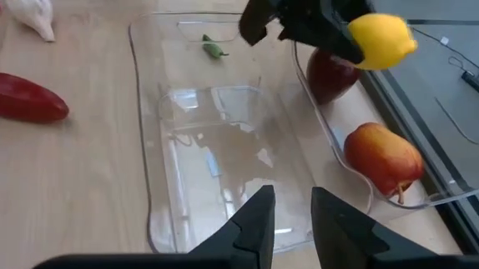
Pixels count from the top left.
In the wrist camera view, aligning the jaws with the tiny red chilli located at (30, 104) takes a move of 26.2 centimeters to the left and 0.3 centimeters up.
From where the picture was taken, the tiny red chilli located at (30, 104) is about 28.2 centimeters away.
